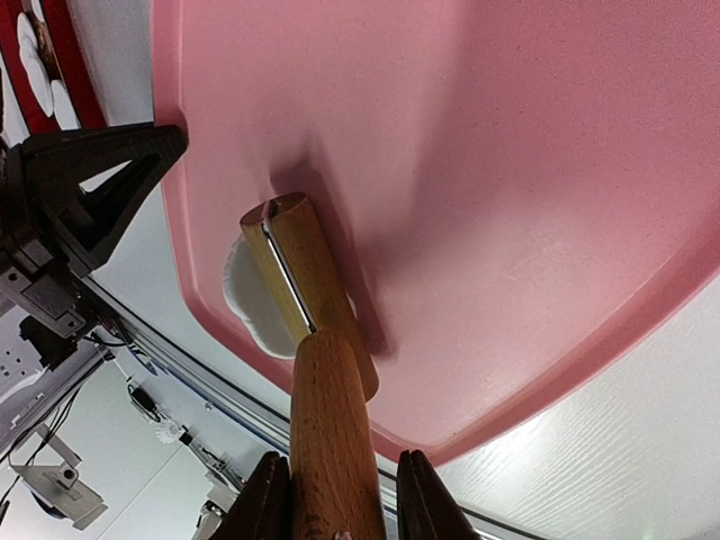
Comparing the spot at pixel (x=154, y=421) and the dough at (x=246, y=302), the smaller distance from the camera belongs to the dough at (x=246, y=302).
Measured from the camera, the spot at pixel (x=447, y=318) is 15.7 cm away.
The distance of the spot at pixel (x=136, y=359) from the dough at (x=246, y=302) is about 59.0 cm.
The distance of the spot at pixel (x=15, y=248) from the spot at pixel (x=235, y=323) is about 18.1 cm.
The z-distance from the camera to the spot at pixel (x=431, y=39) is 9.4 cm.
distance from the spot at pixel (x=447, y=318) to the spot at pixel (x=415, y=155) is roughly 7.0 cm
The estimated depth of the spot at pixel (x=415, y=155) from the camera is 12.0 cm.
